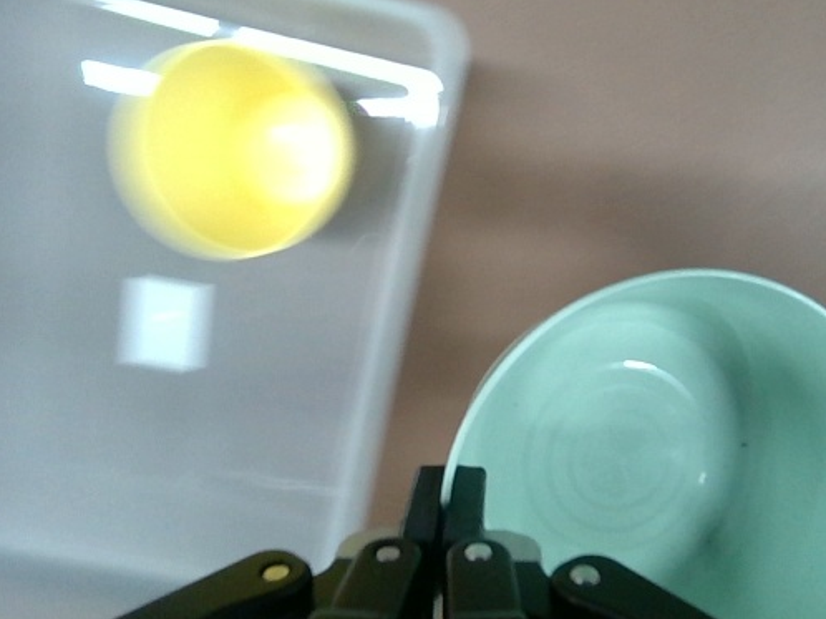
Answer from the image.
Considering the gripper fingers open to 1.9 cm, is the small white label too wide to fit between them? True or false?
True.
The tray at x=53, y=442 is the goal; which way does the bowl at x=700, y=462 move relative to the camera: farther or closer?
Farther.
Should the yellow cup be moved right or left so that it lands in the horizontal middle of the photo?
Right.
